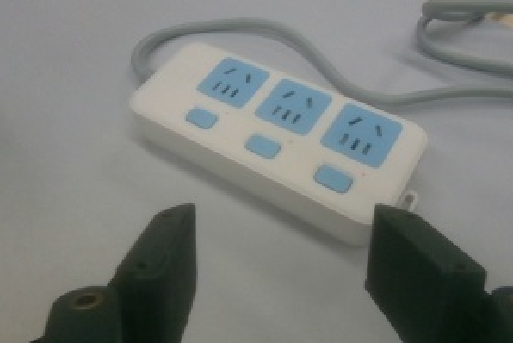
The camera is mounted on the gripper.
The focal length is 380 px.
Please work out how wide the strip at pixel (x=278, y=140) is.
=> Somewhere near 7.4 cm.
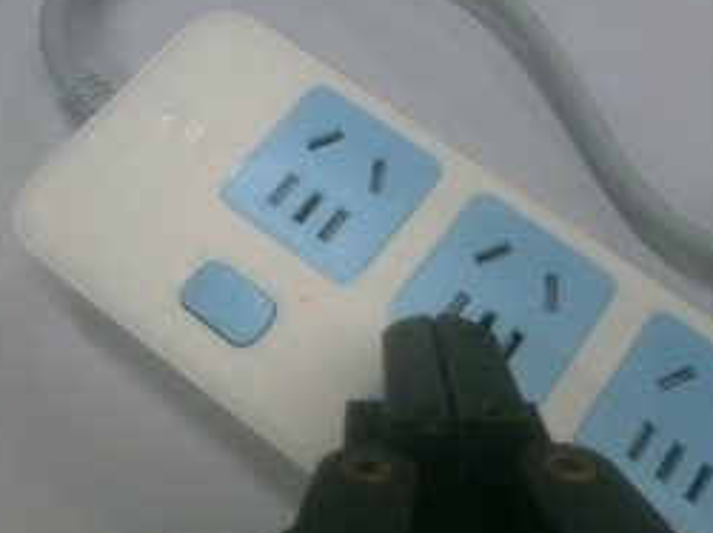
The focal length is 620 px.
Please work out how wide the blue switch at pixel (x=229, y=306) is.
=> Somewhere near 1.1 cm.
